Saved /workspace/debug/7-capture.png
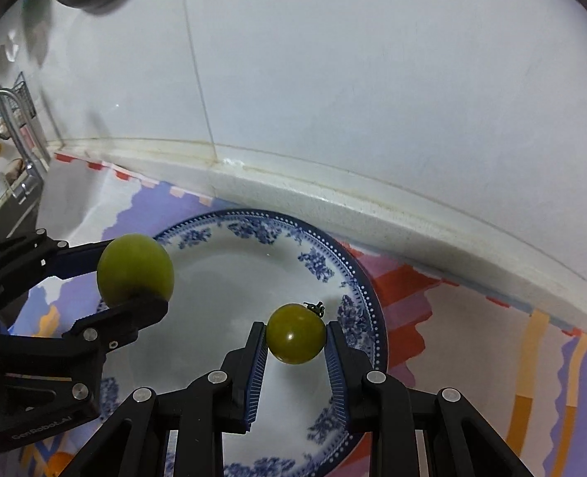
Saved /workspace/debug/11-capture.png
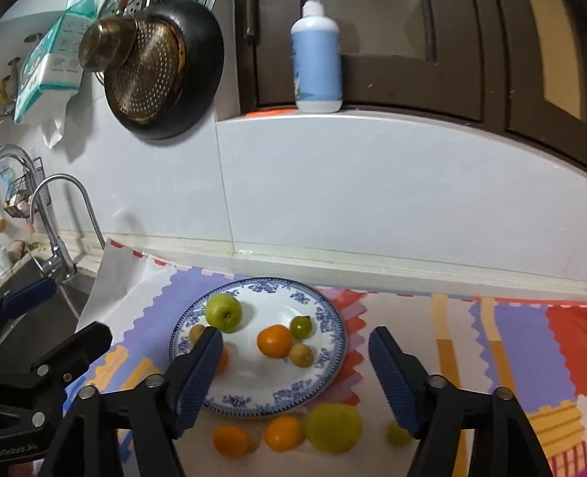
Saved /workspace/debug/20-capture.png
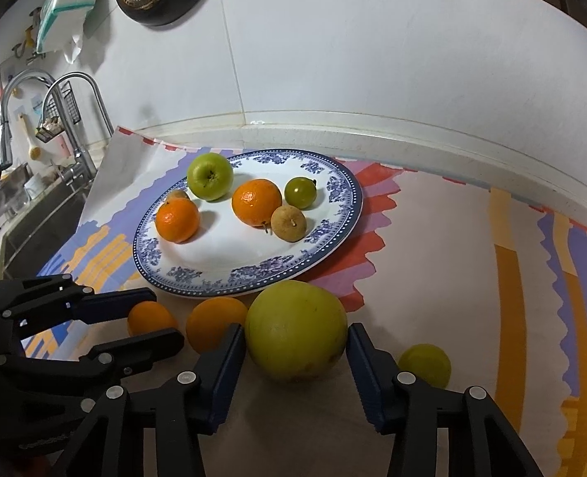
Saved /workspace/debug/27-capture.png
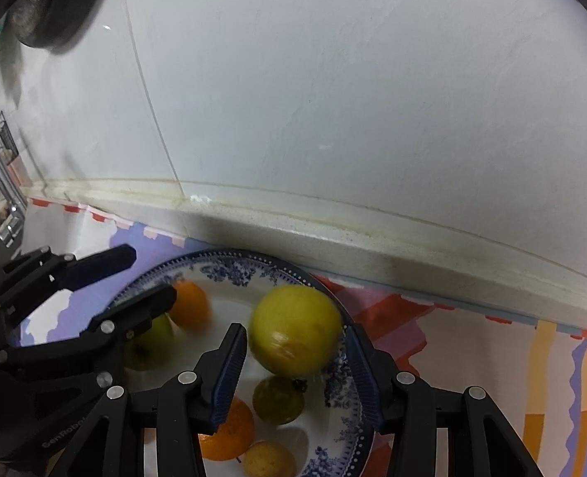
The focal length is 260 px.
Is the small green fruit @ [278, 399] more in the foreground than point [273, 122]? yes
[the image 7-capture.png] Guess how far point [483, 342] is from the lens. ~14.0 cm
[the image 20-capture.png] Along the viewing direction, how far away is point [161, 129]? ~40.5 cm
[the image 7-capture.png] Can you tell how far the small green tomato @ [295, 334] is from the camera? ~10.1 cm
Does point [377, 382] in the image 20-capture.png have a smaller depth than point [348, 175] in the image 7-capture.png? yes
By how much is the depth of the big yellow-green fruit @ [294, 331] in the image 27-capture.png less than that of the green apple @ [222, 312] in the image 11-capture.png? 19.7 cm
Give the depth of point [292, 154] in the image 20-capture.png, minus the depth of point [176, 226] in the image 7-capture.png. 8.3 cm
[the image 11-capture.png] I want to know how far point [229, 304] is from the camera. ~29.7 cm
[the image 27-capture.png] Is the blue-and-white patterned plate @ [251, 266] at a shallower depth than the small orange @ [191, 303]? no
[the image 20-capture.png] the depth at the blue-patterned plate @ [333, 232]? ~18.0 cm
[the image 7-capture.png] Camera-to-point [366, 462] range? ~10.2 cm
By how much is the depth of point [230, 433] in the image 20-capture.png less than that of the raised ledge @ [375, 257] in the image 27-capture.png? 5.7 cm
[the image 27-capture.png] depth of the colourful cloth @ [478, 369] ~12.0 cm
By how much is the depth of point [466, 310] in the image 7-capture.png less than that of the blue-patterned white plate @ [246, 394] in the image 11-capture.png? 6.9 cm
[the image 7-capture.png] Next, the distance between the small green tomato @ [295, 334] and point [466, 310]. ~14.1 cm
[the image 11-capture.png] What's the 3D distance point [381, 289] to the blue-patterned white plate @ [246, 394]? ~23.2 cm
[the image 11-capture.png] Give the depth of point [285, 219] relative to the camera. ~35.4 cm
